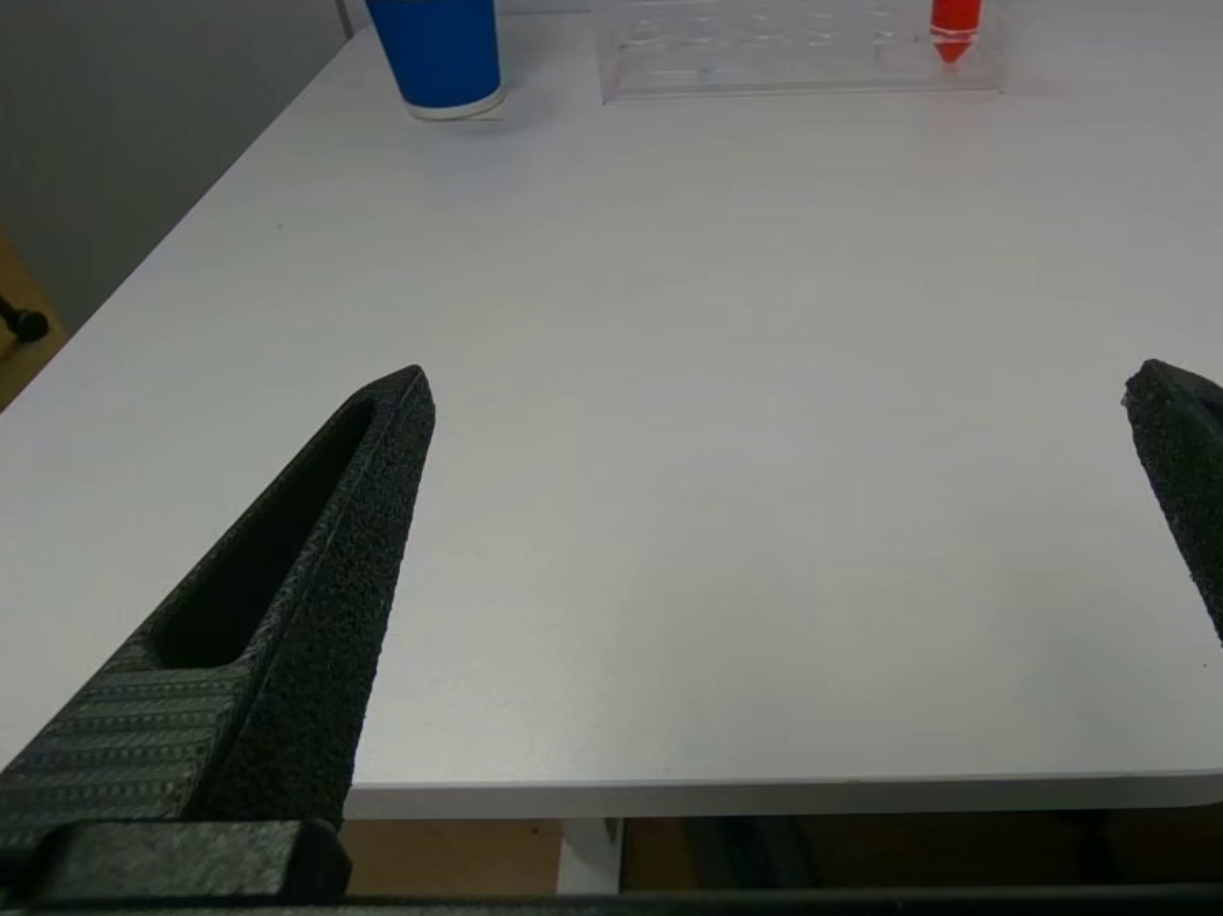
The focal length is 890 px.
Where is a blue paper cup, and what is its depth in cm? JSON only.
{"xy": [452, 44], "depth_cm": 48.9}
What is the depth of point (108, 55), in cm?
74.8
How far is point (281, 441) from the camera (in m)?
0.313
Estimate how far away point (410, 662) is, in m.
0.244
